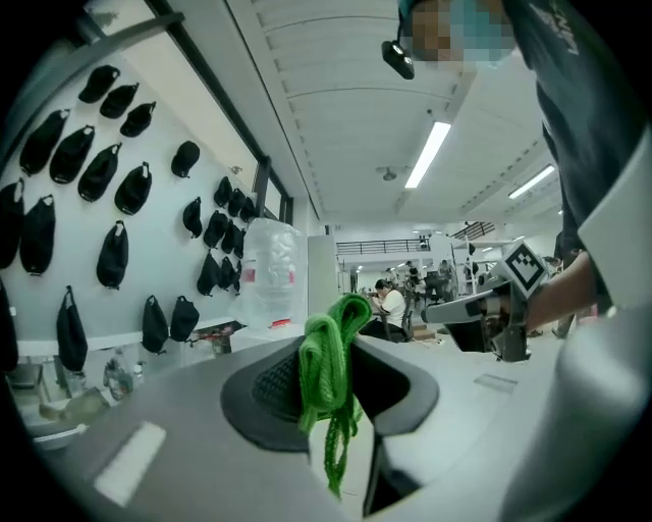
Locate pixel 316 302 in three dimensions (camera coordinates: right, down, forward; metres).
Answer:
(-0.123, 0.589, 2.101)

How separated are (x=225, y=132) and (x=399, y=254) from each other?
15.252 feet

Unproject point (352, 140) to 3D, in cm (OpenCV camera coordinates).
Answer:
(35.8, -154.6, 166.5)

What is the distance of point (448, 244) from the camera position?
3381mm

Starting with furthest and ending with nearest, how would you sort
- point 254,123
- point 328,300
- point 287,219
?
point 287,219, point 328,300, point 254,123

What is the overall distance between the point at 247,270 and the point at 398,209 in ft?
11.219

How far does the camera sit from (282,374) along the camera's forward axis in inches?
2.89

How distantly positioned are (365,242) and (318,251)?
2.662 metres

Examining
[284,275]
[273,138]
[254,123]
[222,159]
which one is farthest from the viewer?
[273,138]

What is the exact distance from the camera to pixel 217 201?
3.141 feet

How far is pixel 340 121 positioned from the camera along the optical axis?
141.4 cm

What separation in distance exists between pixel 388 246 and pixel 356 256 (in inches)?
41.81

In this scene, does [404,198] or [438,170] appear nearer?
[438,170]

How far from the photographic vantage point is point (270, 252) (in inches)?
25.13

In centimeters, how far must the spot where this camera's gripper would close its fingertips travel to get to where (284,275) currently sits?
58.0

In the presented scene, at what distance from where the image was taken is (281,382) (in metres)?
0.072

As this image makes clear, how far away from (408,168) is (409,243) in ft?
8.881

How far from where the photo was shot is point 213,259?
0.871m

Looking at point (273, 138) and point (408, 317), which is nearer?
point (273, 138)

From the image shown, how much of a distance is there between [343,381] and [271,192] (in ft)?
7.379

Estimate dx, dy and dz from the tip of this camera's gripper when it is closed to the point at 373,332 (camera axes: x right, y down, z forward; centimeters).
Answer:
(59.7, 85.9, 166.6)

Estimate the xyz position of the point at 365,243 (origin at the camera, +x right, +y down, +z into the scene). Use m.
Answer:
(1.199, -0.512, 4.495)

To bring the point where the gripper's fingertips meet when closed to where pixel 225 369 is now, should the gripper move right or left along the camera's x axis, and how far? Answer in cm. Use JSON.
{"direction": "left", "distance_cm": 5.5}

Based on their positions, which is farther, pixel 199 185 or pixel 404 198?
pixel 404 198

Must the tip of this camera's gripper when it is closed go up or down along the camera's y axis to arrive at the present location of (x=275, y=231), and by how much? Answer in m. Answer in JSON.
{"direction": "up", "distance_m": 0.183}

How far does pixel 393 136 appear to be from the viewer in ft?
5.037

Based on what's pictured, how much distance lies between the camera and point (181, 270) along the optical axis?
688 mm
